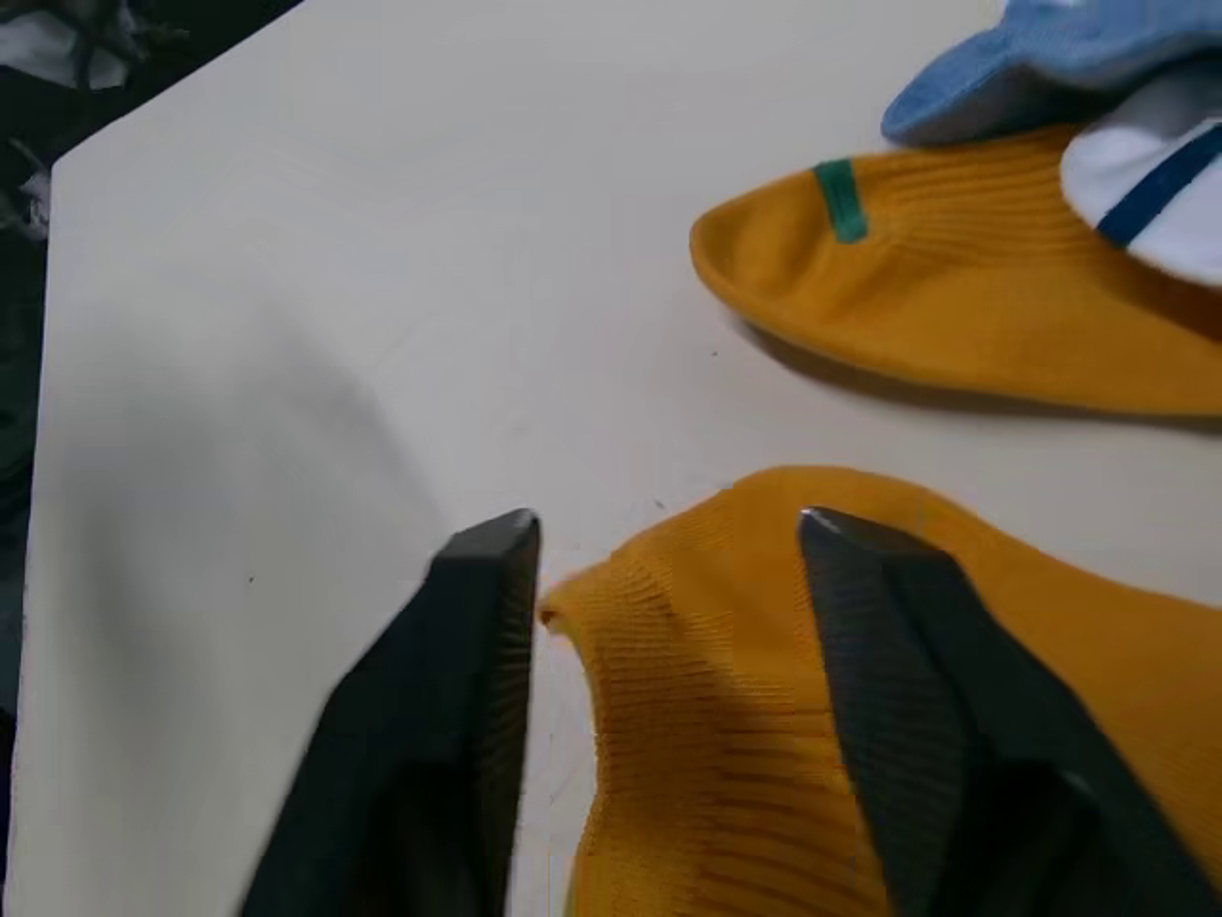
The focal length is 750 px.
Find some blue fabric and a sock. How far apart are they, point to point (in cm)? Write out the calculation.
Blue fabric: at (1058, 56), depth ≈ 16.3 cm
Sock: at (944, 268), depth ≈ 16.8 cm
Gap in the image plane ≈ 5.2 cm
Depth gap = 16.8 - 16.3 = 0.5 cm
Total distance = √(gap in the image plane² + depth gap²) = √(5.2² + 0.5²) = 5.2 cm
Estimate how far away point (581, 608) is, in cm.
12.0
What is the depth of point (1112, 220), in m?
0.143
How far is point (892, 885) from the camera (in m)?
0.073
